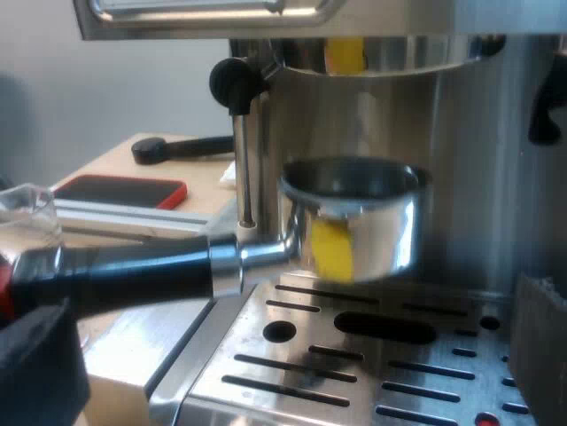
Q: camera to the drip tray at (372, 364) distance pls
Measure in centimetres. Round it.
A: about 28 centimetres
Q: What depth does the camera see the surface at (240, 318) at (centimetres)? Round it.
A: about 32 centimetres
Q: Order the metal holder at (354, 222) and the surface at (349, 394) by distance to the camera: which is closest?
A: the metal holder at (354, 222)
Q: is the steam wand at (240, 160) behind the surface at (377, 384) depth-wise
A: yes
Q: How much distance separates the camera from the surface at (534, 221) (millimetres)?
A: about 292 millimetres
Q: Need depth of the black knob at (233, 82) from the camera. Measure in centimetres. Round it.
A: about 30 centimetres
